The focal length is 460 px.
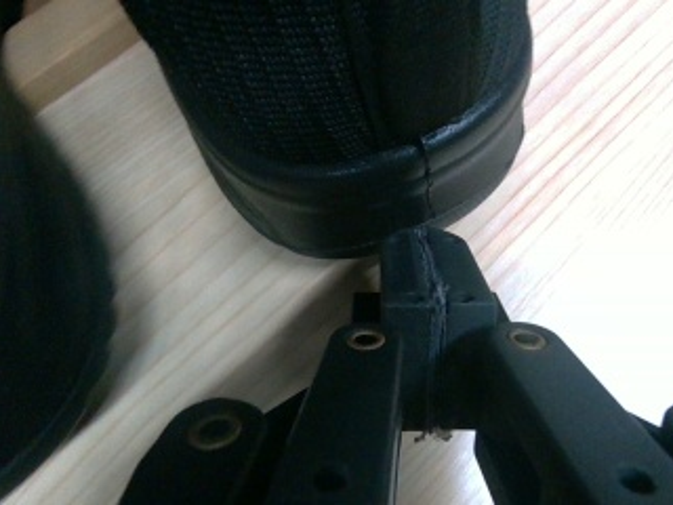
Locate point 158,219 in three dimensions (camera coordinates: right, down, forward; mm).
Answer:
(-49, -9, 132)

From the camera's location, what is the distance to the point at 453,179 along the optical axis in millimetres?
86

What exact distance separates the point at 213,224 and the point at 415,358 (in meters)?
0.075

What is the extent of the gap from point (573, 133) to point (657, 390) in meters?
0.074

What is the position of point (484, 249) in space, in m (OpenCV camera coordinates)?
(0.040, -0.001, 0.121)

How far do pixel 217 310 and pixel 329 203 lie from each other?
4.7 centimetres

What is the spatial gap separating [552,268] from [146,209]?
0.373 ft

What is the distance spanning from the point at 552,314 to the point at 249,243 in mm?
83

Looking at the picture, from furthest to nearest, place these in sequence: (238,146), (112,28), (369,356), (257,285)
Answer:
(112,28)
(257,285)
(238,146)
(369,356)

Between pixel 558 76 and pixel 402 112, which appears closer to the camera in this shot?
pixel 402 112

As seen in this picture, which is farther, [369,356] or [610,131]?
[610,131]

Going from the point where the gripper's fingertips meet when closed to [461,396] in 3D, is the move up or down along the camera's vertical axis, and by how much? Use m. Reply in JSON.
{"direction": "down", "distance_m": 0.018}

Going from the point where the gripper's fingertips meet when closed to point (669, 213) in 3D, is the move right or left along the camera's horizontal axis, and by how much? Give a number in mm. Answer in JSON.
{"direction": "right", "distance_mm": 73}

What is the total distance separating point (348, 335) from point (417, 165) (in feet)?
0.116

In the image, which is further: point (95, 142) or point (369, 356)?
point (95, 142)

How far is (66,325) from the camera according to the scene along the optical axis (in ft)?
0.400

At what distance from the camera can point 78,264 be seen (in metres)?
0.130

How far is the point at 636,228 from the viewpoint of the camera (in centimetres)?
11.9

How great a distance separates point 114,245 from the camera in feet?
0.432

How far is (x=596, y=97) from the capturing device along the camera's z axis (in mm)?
132

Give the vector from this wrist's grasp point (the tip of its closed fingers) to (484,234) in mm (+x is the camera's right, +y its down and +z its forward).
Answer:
(21, -13, 10)

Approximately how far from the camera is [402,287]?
8.0 centimetres

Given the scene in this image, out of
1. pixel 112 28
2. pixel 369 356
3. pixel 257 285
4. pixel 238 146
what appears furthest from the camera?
pixel 112 28

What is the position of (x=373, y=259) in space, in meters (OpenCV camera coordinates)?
(0.010, 0.002, 0.123)

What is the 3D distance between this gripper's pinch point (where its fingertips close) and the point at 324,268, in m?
0.026

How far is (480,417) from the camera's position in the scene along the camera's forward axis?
0.258ft

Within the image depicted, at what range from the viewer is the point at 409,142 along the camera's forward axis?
0.090 m
